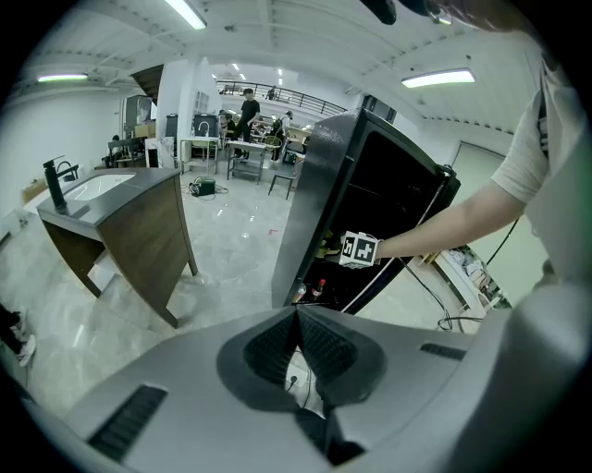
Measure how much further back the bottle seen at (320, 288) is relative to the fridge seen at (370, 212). Approximately 0.7 feet.
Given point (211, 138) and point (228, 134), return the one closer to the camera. Point (211, 138).
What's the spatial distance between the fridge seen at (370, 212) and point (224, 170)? approx 11.8 feet
